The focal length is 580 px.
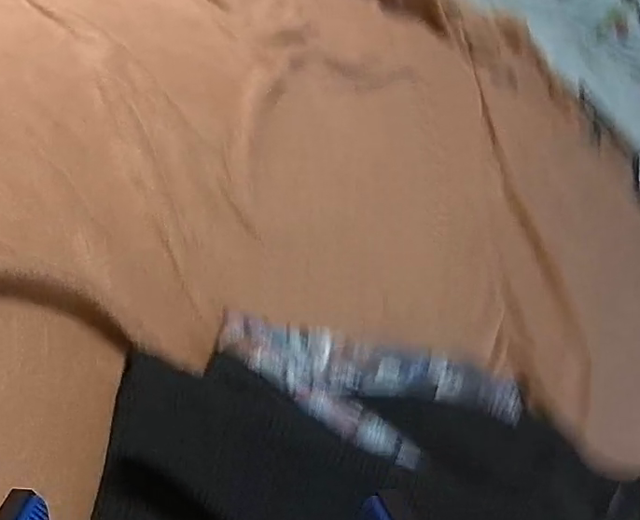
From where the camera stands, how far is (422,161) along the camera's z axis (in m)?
0.411

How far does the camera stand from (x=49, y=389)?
0.562 ft

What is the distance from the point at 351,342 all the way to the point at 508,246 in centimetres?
20.8

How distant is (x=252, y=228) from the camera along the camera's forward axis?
0.899ft

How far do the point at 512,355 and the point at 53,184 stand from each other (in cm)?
27.8

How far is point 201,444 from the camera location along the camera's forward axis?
0.591 ft

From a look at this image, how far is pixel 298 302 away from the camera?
262 millimetres

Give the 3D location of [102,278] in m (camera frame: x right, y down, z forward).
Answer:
(-0.081, 0.006, 0.204)

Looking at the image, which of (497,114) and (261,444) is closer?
(261,444)

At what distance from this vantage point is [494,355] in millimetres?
332

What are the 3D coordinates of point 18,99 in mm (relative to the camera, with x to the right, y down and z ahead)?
(-140, -83, 242)

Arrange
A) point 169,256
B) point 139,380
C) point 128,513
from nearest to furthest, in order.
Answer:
1. point 128,513
2. point 139,380
3. point 169,256

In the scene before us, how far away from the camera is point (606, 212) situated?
0.576 metres

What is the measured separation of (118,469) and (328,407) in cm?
8.9

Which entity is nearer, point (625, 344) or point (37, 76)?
point (37, 76)

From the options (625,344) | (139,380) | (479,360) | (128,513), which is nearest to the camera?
(128,513)

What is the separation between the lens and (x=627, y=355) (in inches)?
17.85

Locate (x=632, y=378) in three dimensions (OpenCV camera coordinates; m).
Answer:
(0.276, 0.089, 0.439)

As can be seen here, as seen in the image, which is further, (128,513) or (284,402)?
(284,402)

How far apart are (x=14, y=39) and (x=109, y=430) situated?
8.87 inches

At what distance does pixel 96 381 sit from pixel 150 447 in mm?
32

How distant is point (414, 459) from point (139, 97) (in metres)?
0.226

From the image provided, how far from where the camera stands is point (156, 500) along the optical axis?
0.532 feet
